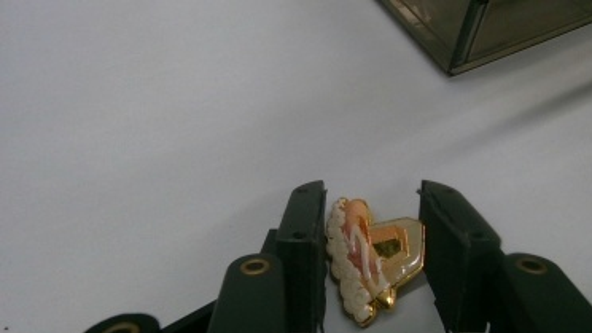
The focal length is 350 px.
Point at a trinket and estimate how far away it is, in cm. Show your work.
Location: (376, 250)
Endpoints: (331, 262), (422, 262)
Apparent size = 422 - 331 = 91 px
Physical size: about 2.3 cm
Depth = focal length * physical size / apparent size = 350 * 2.3 / 91 = 8.8 cm
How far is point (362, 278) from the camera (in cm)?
8.5
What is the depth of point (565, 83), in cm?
14.8
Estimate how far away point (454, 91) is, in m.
0.146
